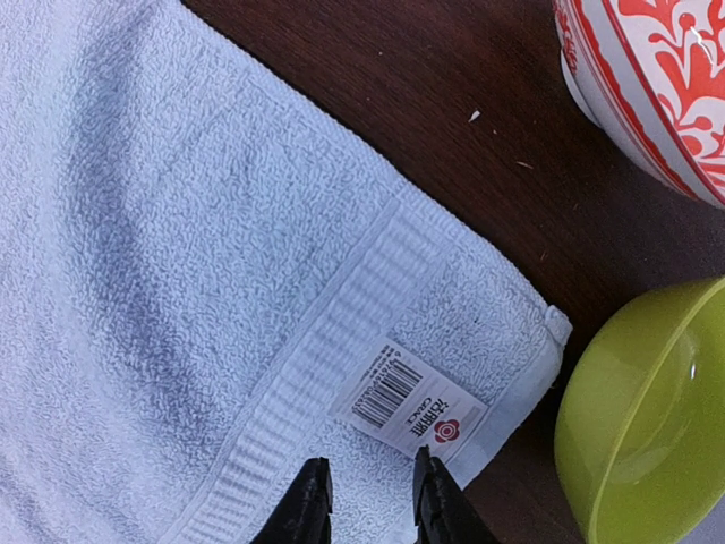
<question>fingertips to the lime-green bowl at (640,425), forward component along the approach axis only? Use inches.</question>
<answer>1.1 in</answer>
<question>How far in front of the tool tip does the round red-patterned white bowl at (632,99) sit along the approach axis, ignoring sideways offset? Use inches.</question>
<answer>0.6 in</answer>
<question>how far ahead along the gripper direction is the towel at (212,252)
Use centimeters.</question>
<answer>3.6 cm</answer>
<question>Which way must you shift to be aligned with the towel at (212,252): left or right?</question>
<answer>left</answer>
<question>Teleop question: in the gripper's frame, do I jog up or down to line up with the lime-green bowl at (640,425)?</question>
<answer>down</answer>
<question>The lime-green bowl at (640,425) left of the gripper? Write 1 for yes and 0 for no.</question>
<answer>0</answer>
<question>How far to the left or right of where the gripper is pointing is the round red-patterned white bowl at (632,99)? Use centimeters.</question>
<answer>right 5.8 cm</answer>
